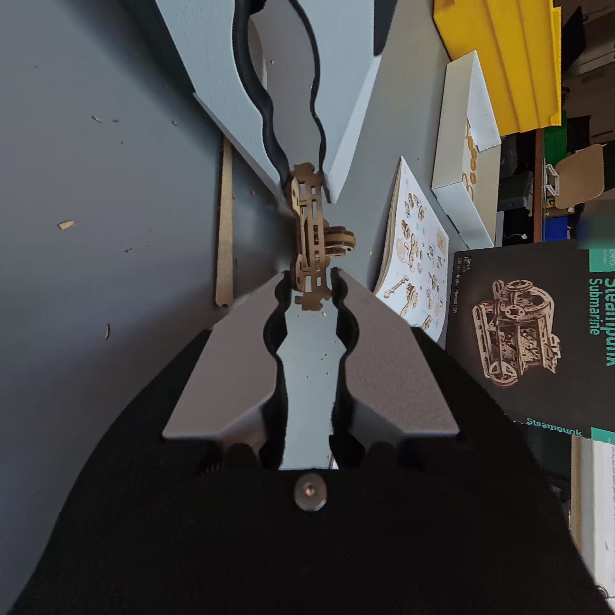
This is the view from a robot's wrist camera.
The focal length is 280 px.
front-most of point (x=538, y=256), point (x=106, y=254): point (x=106, y=254)
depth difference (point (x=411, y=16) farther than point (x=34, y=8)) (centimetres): 18
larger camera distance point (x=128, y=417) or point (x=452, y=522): point (x=128, y=417)
